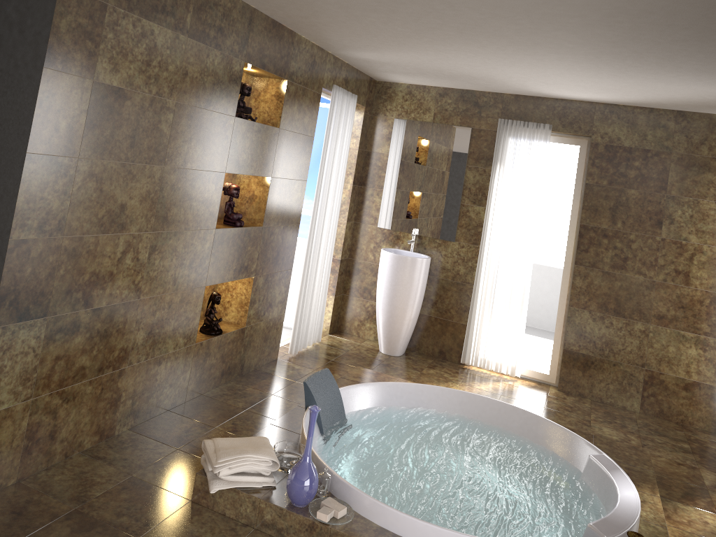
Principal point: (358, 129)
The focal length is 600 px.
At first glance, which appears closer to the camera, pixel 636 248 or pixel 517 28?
pixel 517 28

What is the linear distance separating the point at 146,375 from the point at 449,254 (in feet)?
9.98

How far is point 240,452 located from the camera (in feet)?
8.86

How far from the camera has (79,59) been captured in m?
2.66

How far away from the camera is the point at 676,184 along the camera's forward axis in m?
5.01

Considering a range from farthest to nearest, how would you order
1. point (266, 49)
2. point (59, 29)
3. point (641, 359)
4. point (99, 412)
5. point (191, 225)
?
1. point (641, 359)
2. point (266, 49)
3. point (191, 225)
4. point (99, 412)
5. point (59, 29)

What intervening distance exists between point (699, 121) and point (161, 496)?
468 centimetres

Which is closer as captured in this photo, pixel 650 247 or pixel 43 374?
pixel 43 374

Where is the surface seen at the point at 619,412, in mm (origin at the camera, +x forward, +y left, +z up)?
(4841, -2098, -2265)

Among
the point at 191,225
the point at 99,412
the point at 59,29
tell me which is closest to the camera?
the point at 59,29

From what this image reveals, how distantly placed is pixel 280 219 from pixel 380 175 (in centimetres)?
162

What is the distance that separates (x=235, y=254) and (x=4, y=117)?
1.86m

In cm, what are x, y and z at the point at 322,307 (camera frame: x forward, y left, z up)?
(537, 31, -158)

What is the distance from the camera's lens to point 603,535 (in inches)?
101

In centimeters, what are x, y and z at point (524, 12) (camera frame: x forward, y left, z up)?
(309, -85, 60)

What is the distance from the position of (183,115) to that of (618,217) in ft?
12.2

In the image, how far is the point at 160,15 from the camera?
3097 mm

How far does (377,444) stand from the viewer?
3.36 metres

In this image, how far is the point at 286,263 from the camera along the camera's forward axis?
186 inches

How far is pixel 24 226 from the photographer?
2509 mm

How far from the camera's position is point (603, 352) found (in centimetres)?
504

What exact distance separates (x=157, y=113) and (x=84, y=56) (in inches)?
22.2
